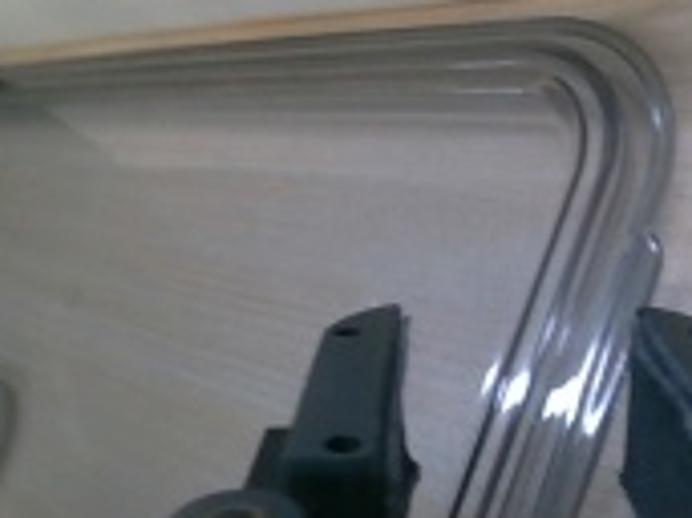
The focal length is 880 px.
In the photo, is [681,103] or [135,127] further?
[135,127]

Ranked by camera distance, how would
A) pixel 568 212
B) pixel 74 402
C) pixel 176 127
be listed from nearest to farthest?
pixel 568 212 → pixel 74 402 → pixel 176 127

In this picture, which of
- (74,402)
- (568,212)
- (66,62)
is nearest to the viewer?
(568,212)

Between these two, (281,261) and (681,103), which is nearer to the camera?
(681,103)

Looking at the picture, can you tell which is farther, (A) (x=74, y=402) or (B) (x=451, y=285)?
(A) (x=74, y=402)

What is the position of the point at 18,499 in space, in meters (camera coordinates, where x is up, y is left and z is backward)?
(-0.049, 0.066, -0.184)

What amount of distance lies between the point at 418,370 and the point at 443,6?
0.076 m

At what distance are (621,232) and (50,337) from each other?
0.140 m

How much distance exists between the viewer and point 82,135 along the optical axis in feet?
0.780

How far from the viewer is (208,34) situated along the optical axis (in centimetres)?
21.4

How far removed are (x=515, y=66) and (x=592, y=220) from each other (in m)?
0.046

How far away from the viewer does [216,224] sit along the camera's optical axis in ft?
0.606

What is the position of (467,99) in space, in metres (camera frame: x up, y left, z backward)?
(0.027, -0.021, -0.153)

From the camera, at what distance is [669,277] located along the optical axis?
10.9 cm

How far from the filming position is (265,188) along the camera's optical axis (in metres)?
0.180

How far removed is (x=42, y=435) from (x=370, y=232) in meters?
0.086

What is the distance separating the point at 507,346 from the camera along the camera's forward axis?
11.4cm

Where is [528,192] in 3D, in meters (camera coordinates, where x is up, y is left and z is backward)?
(0.010, -0.027, -0.130)

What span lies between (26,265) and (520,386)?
0.157m

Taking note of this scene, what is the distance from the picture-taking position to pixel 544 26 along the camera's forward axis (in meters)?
0.150

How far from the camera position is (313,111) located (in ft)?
0.590

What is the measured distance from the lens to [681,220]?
11.7cm

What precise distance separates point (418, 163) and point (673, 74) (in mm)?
44
